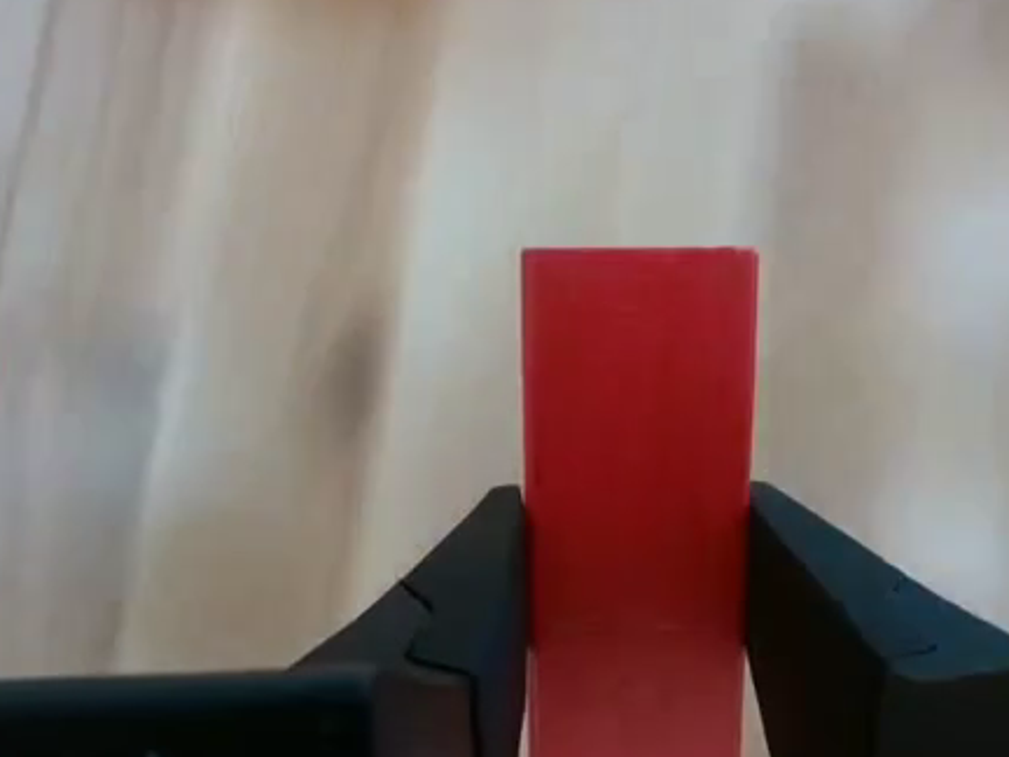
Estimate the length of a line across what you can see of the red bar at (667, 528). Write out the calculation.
Real size ≈ 2.6 cm
Edges: (531, 528), (743, 528)
Apparent size = 743 - 531 = 212 px
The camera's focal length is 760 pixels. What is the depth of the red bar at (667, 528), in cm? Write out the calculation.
Distance from the camera = focal length · real size / apparent size = 760 · 2.6 / 212 = 9.3 cm
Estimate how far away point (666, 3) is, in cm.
20.4
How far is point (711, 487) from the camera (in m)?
0.09
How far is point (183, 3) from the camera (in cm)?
16.6
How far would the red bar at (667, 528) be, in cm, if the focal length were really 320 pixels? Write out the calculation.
Distance from the camera = focal length · real size / apparent size = 320 · 2.6 / 212 = 3.9 cm
